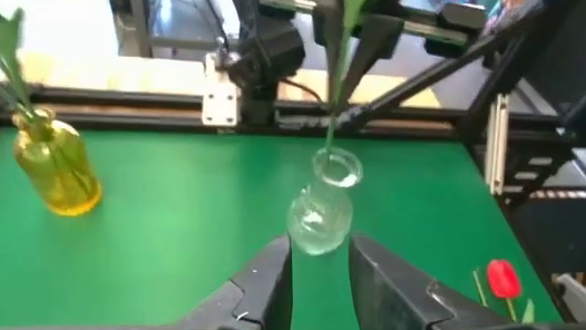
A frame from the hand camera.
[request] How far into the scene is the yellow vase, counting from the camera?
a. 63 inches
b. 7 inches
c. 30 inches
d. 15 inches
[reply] d. 15 inches
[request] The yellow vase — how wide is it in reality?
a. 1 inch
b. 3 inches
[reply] b. 3 inches
